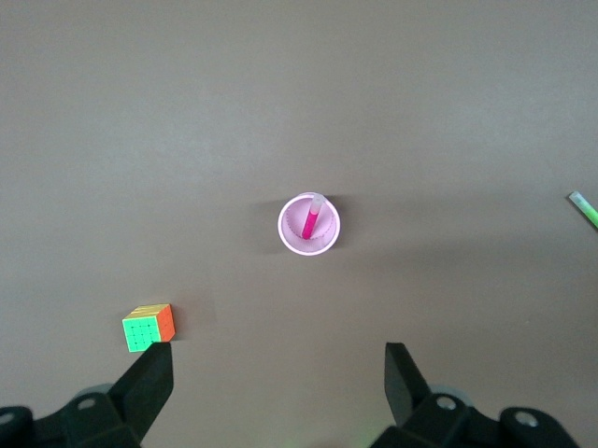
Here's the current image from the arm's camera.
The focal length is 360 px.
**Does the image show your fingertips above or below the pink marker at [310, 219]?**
below

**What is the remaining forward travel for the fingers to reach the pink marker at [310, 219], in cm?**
approx. 41.2 cm

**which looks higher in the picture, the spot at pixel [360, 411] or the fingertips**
the fingertips

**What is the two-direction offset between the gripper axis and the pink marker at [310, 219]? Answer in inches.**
right 0.9 in and up 1.5 in

